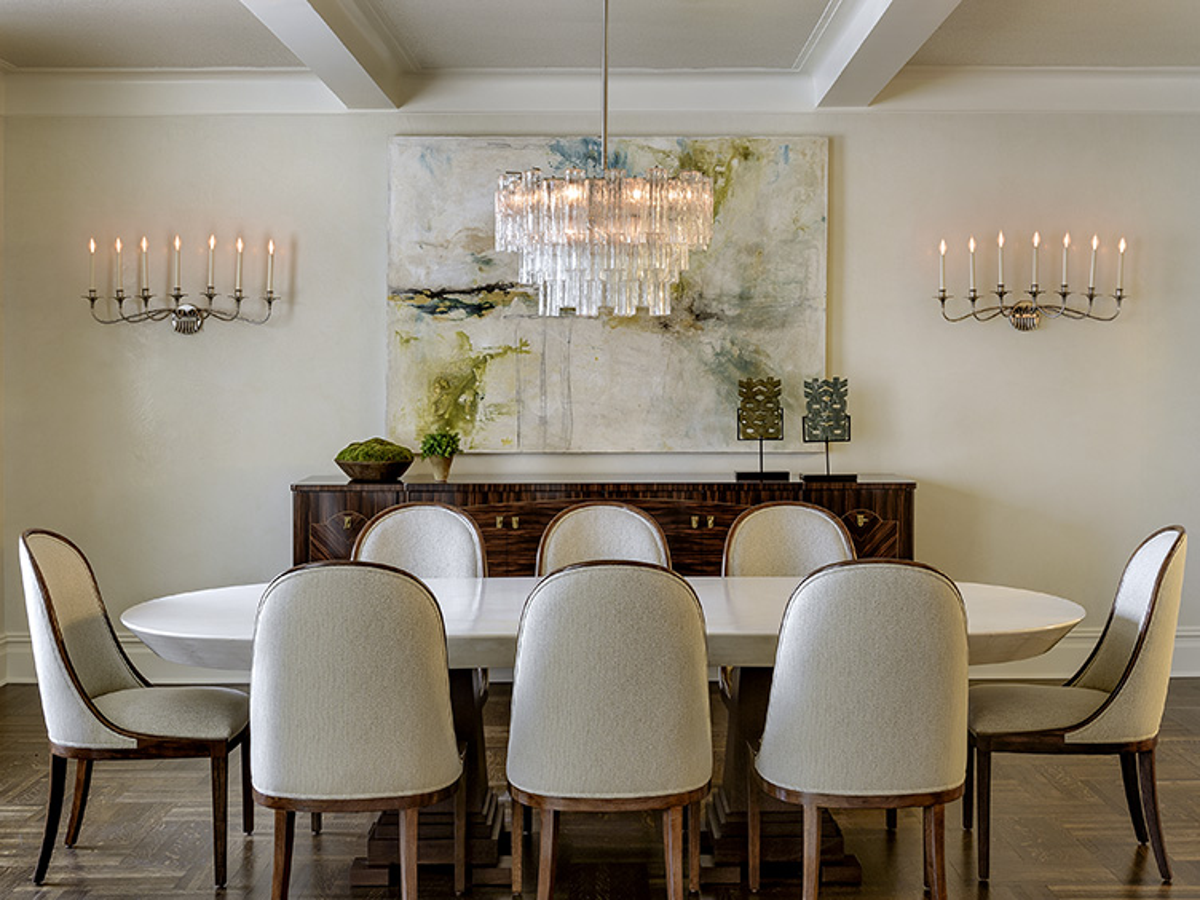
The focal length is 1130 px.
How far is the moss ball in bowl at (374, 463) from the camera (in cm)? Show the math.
Opposite edges: (334, 459), (414, 459)
Physical size ~ 32.7 cm
Size in pixels = 414 - 334 = 80 px
Distance = focal length * physical size / size in pixels = 1130 * 32.7 / 80 = 461.9 cm
